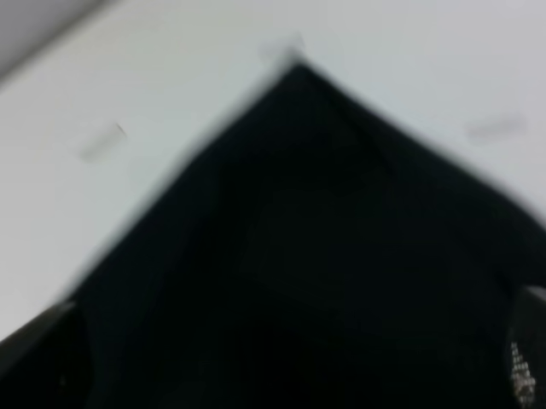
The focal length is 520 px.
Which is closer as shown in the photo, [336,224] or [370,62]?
[336,224]

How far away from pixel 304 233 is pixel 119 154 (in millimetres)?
139

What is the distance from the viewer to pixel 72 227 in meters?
0.313

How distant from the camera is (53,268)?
0.980ft

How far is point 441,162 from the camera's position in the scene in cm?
28.9

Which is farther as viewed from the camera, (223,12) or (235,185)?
(223,12)

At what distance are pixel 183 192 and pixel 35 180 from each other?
0.107 meters

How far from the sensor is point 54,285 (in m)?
0.292

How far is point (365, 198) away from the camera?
11.28 inches

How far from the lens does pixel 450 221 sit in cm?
26.8

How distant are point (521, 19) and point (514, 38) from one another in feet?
0.054

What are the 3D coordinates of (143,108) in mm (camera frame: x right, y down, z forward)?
(-89, -65, 361)

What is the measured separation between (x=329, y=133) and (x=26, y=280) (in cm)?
19.6

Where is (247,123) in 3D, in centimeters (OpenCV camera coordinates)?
(-1.6, -5.1, 33.4)

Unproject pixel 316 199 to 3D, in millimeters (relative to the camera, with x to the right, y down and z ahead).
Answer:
(25, -1, 293)

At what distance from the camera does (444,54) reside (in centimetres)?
34.0

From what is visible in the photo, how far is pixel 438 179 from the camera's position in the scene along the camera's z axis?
28.4 centimetres

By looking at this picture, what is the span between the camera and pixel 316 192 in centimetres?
29.6

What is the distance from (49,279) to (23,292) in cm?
1.6

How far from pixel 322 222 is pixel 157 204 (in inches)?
3.93

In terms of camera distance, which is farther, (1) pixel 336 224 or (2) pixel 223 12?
(2) pixel 223 12
